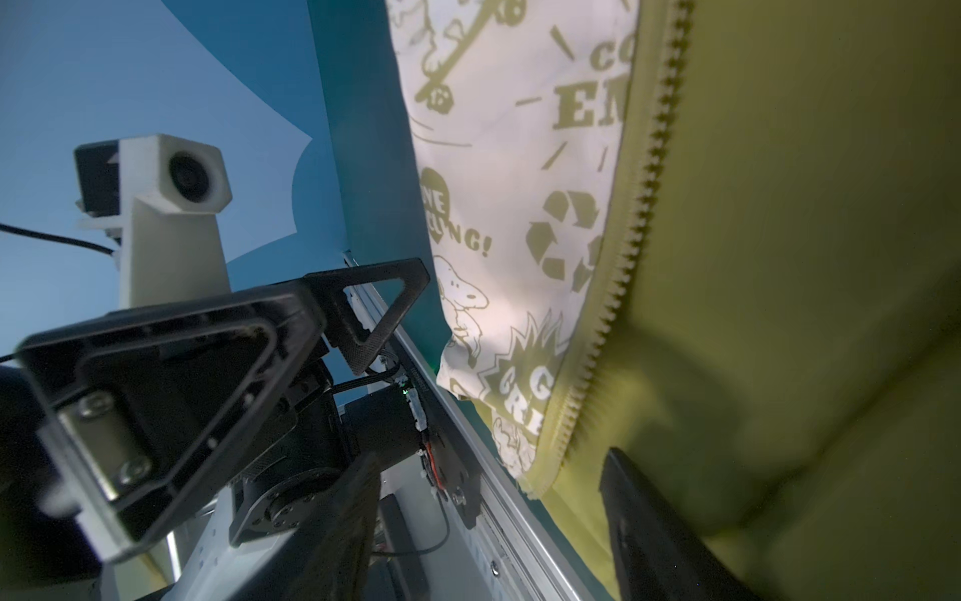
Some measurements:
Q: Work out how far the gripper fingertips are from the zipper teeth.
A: 10.4 centimetres.
